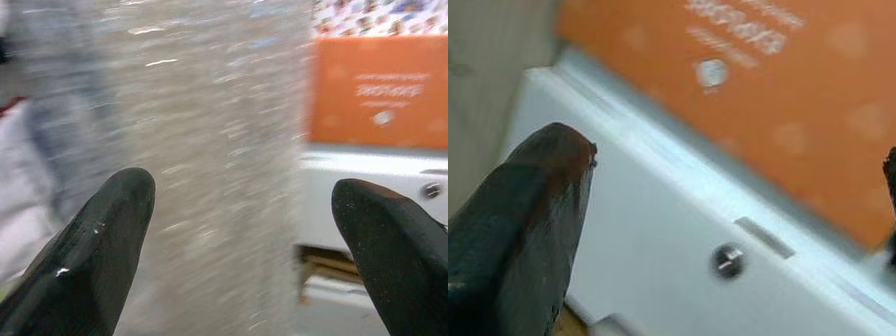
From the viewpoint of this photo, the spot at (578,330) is 50.5 centimetres away.
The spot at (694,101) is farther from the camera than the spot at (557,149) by 29.9 centimetres.
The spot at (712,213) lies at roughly 37.4 centimetres from the camera.
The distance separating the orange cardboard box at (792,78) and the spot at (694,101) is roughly 8.8 centimetres.
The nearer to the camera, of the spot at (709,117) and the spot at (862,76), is the spot at (862,76).
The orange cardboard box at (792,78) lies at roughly 33.4 centimetres from the camera.
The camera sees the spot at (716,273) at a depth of 37.5 centimetres.
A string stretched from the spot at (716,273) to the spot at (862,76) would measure 19.3 centimetres.
